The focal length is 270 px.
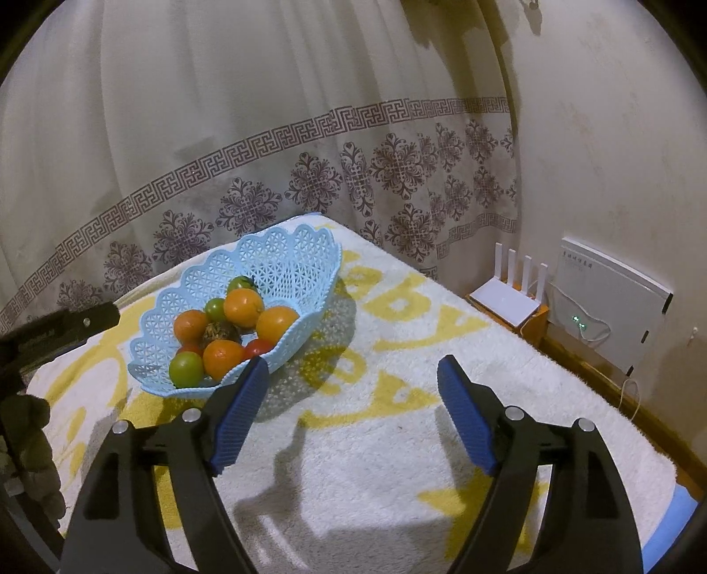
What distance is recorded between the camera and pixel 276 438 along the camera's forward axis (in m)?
0.14

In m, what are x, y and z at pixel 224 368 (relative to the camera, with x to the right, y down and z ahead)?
(-0.090, 0.056, 0.173)

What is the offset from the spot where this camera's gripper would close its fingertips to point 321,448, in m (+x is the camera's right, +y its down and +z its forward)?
(-0.018, 0.054, 0.006)

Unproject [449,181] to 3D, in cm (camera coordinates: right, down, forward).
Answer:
(28.5, -31.4, 70.8)

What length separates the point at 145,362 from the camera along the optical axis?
0.17 metres

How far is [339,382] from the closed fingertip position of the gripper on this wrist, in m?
0.05

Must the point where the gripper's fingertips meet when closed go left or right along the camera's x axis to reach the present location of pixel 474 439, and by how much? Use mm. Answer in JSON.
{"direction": "right", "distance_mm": 38}

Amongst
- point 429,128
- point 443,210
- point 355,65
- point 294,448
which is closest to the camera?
point 294,448

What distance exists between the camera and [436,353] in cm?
17.5

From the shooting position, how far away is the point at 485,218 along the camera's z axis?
824 millimetres

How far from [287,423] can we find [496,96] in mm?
877

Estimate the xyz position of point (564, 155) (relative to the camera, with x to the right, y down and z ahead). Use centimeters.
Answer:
(59.8, -37.7, 51.7)

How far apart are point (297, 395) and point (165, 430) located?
0.12 m

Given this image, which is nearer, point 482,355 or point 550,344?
point 482,355

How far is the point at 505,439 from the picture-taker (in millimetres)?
62

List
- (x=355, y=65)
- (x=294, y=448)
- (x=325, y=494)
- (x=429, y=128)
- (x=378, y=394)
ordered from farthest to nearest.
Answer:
(x=429, y=128), (x=355, y=65), (x=378, y=394), (x=294, y=448), (x=325, y=494)

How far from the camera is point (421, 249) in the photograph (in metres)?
0.62

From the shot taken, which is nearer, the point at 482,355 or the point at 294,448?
the point at 294,448

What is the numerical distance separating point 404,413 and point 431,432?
0.02m

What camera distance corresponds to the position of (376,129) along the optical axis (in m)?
0.48

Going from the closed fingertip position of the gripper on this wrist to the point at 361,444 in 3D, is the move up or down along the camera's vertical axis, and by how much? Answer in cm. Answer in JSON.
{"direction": "down", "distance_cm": 4.8}

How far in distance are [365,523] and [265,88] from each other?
62.7cm

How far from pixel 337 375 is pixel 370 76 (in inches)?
20.98

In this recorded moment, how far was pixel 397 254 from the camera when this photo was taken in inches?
25.00

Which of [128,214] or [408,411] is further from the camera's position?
[128,214]

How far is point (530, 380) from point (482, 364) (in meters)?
0.04

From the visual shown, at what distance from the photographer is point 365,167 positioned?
1.577ft
